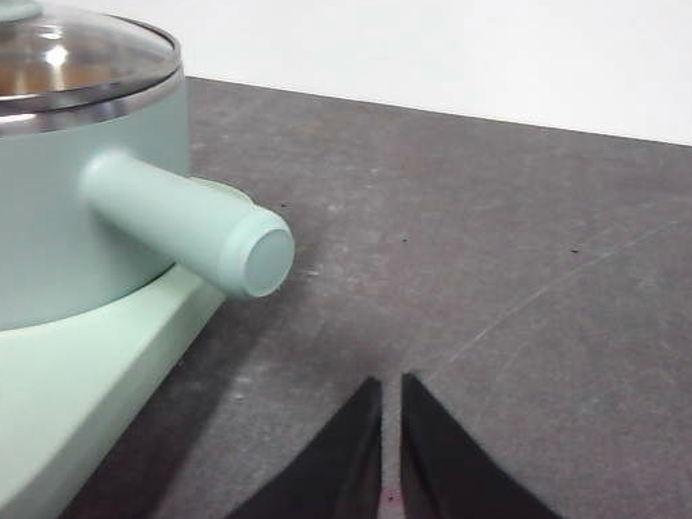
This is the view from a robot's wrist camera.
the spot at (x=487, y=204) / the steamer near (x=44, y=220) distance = 35.8 centimetres
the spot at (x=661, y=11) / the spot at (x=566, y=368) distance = 46.3 centimetres
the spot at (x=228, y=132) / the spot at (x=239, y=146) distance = 4.2 centimetres
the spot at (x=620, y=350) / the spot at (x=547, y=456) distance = 10.2 centimetres
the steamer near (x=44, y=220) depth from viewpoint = 23.4 centimetres
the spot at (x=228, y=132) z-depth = 61.2 centimetres
